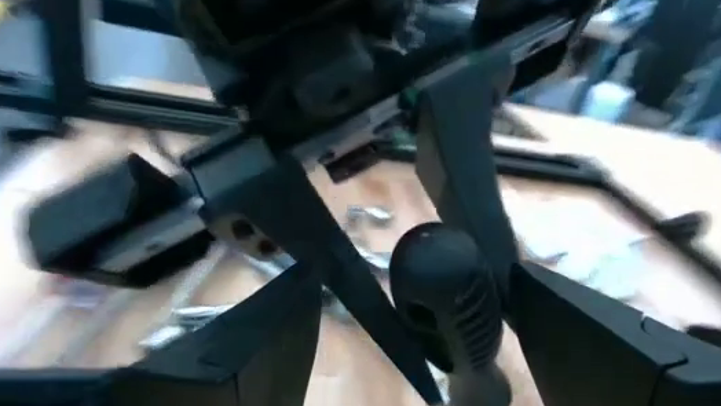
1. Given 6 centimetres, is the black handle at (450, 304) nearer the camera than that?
No
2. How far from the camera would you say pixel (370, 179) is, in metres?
About 0.542 metres.
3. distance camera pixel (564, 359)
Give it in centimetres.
Estimated at 7.9 centimetres.
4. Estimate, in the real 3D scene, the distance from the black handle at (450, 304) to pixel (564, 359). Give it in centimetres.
They're about 2.3 centimetres apart.
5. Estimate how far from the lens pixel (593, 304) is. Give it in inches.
Somewhere near 3.0 inches.
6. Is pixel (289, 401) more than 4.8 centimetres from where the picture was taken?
Yes
